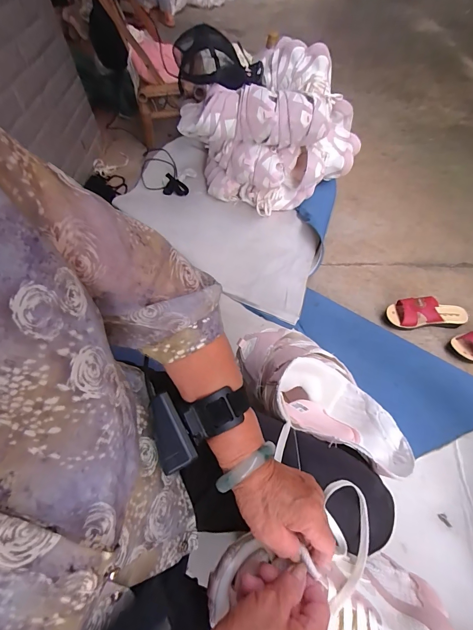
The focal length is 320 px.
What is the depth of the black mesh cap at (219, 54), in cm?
97.0
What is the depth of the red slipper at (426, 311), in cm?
93.6
